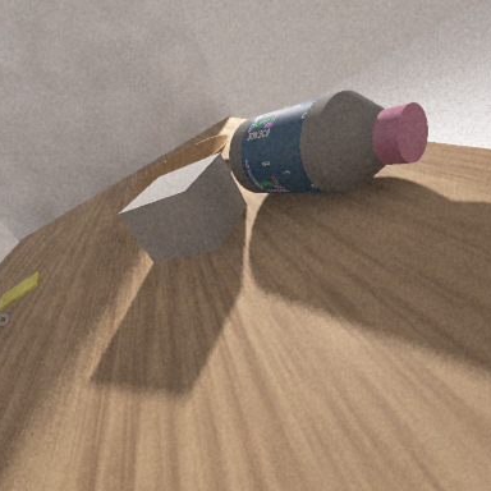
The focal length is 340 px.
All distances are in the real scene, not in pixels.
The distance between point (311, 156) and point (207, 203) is 3.1 inches.
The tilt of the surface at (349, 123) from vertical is 41°.
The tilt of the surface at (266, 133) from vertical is 52°.
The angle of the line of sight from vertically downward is 63°.
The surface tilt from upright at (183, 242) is 0°.
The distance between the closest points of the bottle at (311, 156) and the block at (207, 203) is 0.2 inches.
